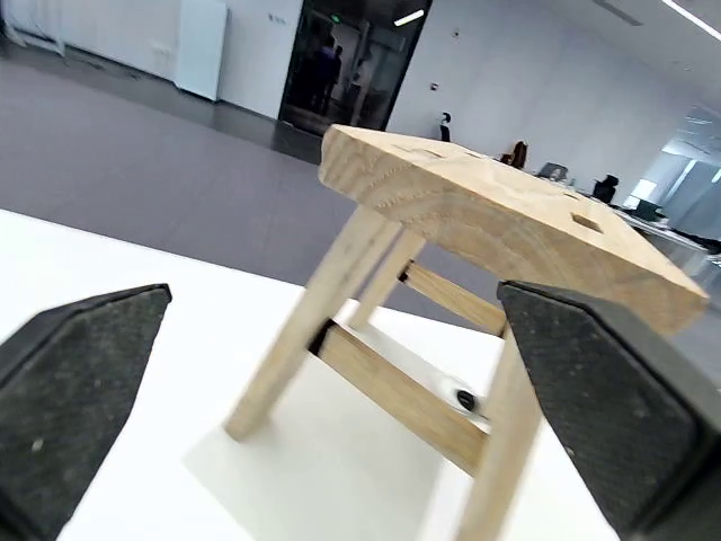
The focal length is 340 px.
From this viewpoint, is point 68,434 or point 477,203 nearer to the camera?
point 68,434

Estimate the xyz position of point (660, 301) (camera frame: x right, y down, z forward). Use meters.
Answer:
(0.100, 0.006, 0.112)

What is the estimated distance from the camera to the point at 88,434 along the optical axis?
0.067 meters

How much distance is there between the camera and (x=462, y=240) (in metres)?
0.154

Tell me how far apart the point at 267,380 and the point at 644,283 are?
0.213 metres

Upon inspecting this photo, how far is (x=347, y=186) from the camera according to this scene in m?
0.171

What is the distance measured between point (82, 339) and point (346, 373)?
165 mm

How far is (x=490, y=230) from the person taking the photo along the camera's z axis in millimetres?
147

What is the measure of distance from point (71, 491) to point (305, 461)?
224mm

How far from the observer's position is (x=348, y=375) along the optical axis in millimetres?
216

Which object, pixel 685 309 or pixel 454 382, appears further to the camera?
pixel 454 382

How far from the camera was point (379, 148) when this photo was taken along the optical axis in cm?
16.2

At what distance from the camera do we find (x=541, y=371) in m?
0.079

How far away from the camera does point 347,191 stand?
0.172m

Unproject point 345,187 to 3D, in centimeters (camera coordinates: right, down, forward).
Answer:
(-0.6, -4.9, 17.2)

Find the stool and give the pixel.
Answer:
(496, 215)

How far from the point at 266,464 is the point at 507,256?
222 mm
